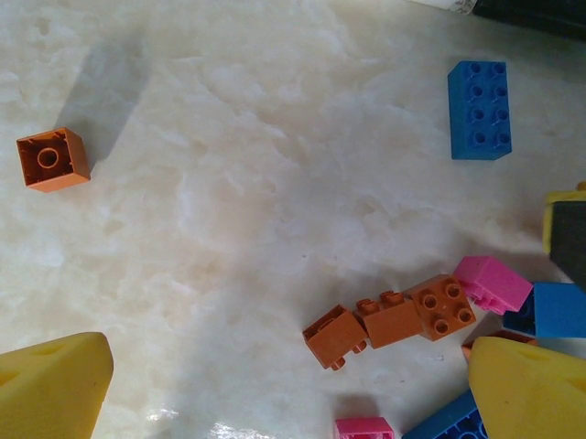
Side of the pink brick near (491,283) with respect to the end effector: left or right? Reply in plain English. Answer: Right, judging by the image.
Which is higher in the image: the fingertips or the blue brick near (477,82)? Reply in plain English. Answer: The blue brick near (477,82) is higher in the image.
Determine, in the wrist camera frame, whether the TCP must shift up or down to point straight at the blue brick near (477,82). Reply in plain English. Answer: Up from the camera's view.
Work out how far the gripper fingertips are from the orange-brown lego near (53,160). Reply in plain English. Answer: Around 21.8 centimetres to the orange-brown lego near (53,160).
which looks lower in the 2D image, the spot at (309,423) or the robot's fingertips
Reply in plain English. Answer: The spot at (309,423) is lower in the 2D image.
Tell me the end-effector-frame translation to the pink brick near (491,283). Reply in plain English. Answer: You'd move 11.9 centimetres right, 5.4 centimetres down and 10.6 centimetres forward.
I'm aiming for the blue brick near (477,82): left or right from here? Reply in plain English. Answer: Easy: right.
